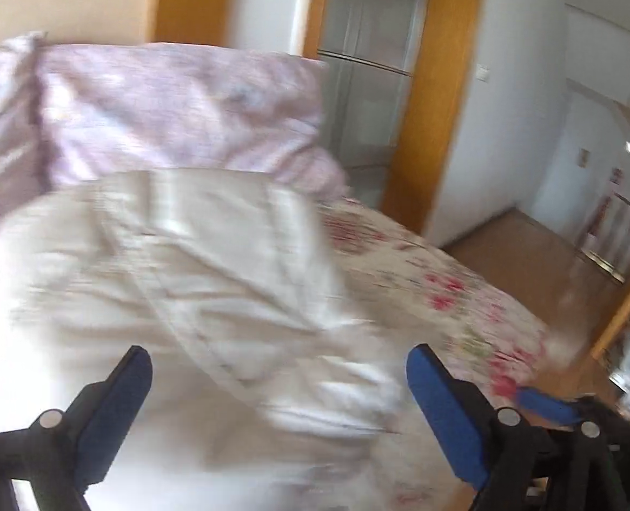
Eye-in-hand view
(1) Compute the depth of pixel [179, 22] in camera coordinates. Measure in cm. Round it.
Solution: 47
(2) Find which of pixel [482, 341] and the wooden floor near [526, 254] lies farther from the camera.
Solution: wooden floor near [526, 254]
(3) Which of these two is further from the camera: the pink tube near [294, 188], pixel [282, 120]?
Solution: no pink tube in view
(4) Point to a bed, then give the depth in cm.
Solution: [434, 281], 49 centimeters
